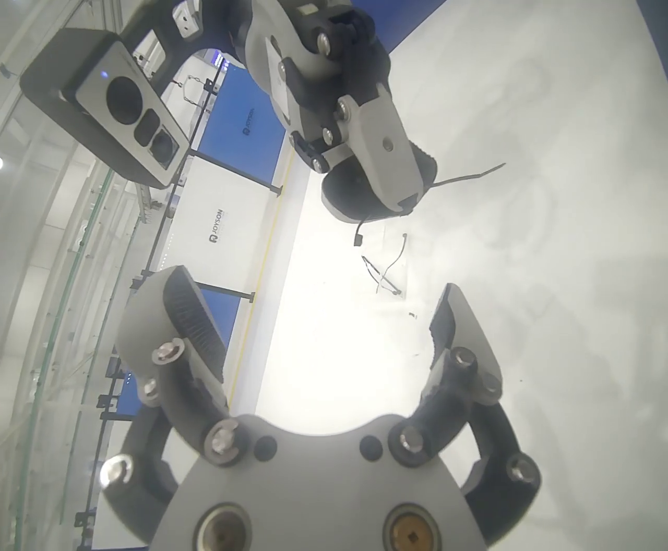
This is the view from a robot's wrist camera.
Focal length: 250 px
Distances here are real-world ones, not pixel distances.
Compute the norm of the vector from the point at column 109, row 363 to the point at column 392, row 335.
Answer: 5.477 metres
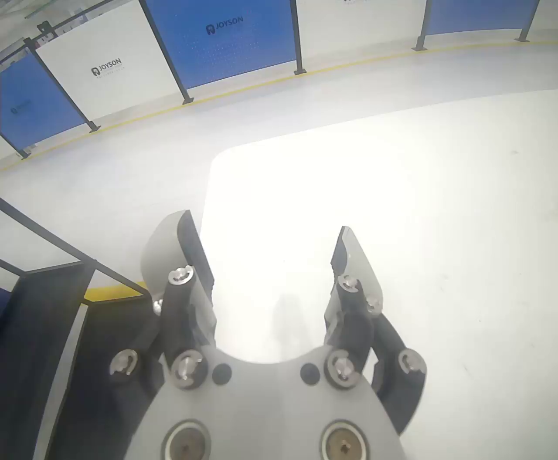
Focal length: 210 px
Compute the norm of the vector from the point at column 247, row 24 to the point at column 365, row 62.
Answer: 1.406 metres
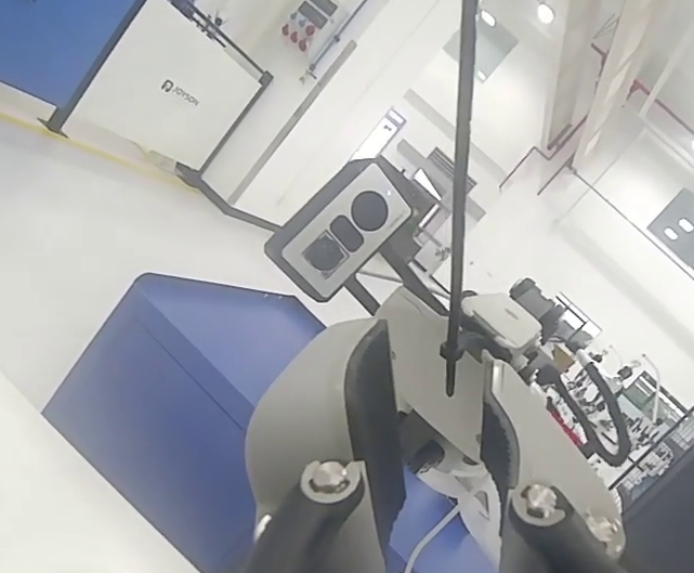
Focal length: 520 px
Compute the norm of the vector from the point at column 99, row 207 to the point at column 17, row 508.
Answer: 2.999 metres
